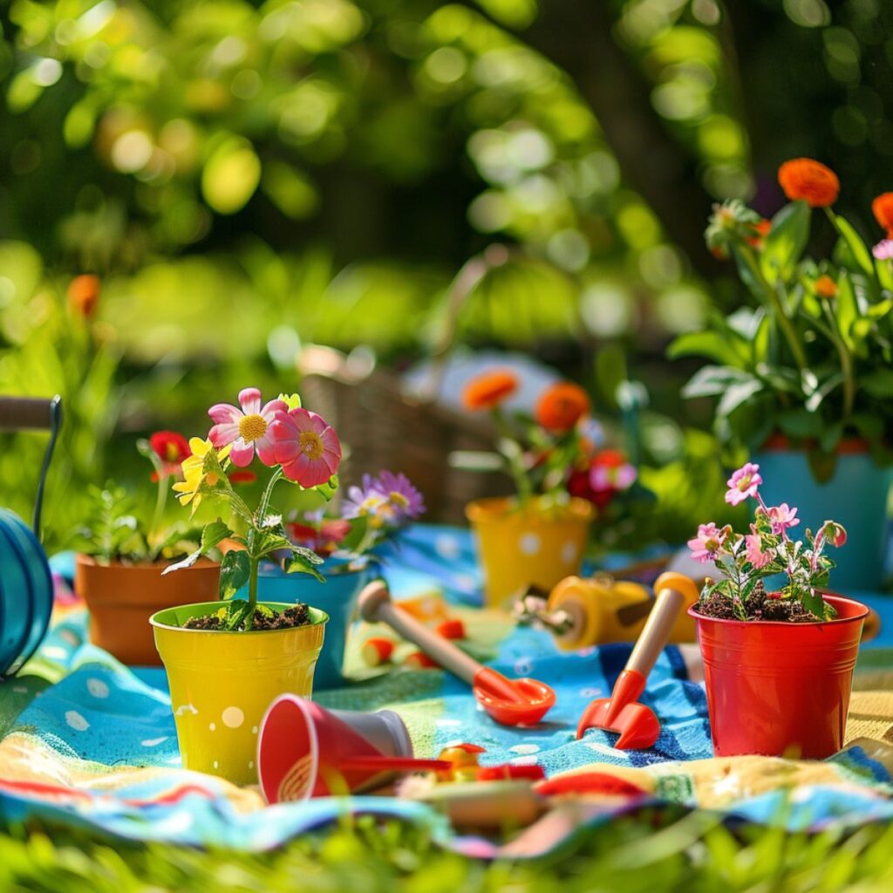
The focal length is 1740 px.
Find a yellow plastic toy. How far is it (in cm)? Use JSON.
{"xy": [604, 611], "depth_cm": 134.8}
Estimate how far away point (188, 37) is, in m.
2.348
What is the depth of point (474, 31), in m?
2.538
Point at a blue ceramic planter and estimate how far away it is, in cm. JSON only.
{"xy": [322, 599], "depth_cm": 127.3}
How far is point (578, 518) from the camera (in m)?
1.547
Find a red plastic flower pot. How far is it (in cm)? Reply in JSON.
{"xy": [780, 681], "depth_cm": 106.6}
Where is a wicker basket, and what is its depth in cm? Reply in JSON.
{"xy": [398, 432], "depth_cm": 192.1}
